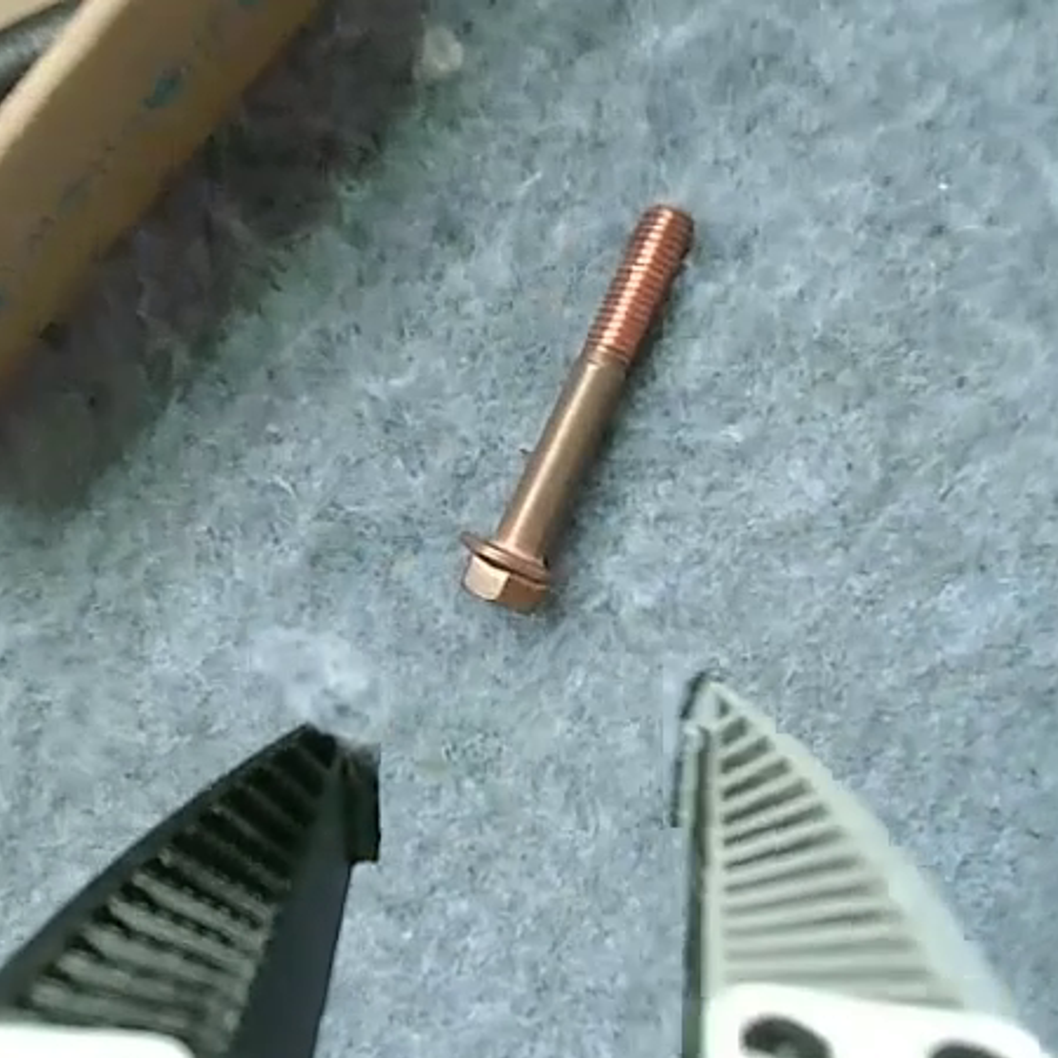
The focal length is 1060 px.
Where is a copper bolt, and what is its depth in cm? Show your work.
Position in the image: (577, 410)
Edge pixels: (492, 600), (657, 205)
Size in pixels = √((657 − 492)² + (600 − 205)²) = 428 px
True size ≈ 7.4 cm
Distance from the camera = focal length × true size / size in pixels = 1060 × 7.4 / 428 = 18.3 cm
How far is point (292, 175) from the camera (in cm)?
19.2
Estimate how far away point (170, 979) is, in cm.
8.7
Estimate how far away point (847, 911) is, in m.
0.090
